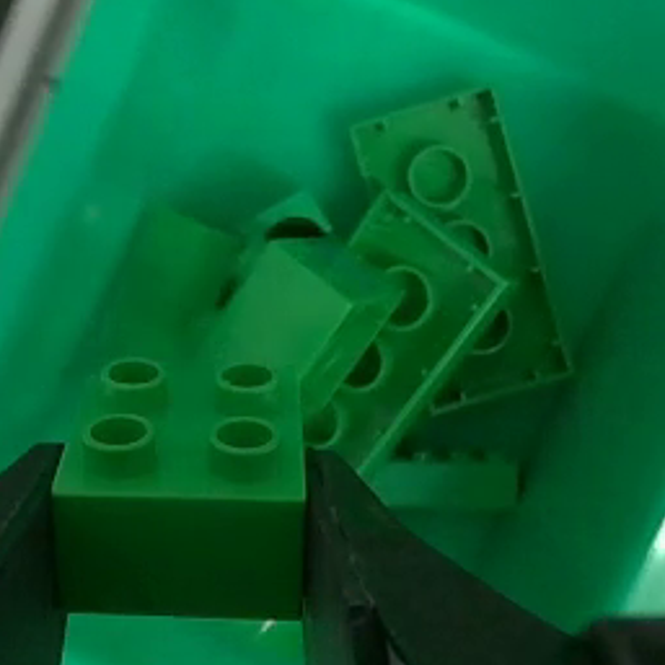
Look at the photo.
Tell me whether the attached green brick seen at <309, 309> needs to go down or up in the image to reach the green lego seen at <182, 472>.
down
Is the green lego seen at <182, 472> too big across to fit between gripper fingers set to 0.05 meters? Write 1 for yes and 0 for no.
0
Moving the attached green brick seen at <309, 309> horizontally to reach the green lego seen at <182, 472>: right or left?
left
